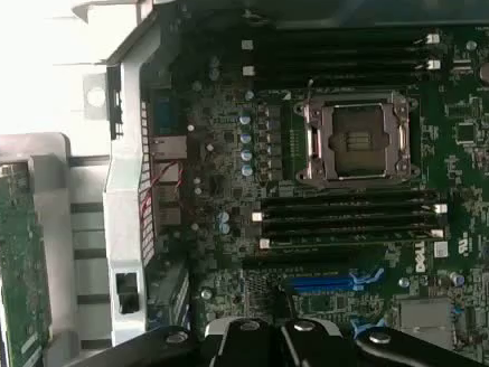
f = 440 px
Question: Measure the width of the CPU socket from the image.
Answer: 8 centimeters

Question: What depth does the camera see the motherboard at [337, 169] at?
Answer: 36 centimeters

